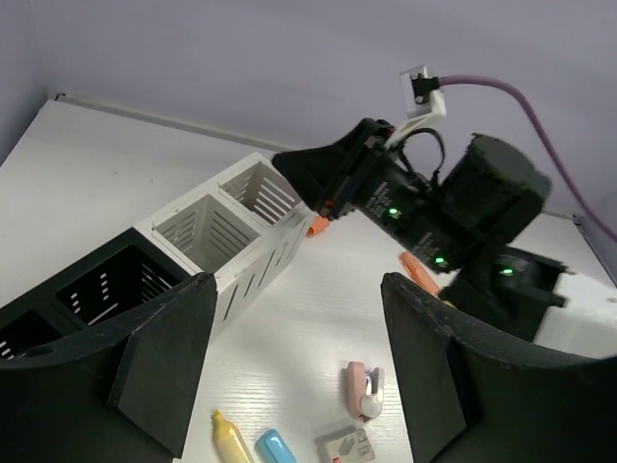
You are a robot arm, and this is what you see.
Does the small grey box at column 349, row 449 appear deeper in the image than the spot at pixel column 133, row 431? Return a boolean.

true

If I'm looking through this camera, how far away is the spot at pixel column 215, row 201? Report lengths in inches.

16.2 in

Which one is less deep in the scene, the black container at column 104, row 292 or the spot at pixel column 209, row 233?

the black container at column 104, row 292

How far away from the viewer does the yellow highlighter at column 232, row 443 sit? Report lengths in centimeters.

37.0 cm

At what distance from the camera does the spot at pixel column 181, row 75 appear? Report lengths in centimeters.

63.7 cm

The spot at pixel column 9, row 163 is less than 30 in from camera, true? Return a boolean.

true

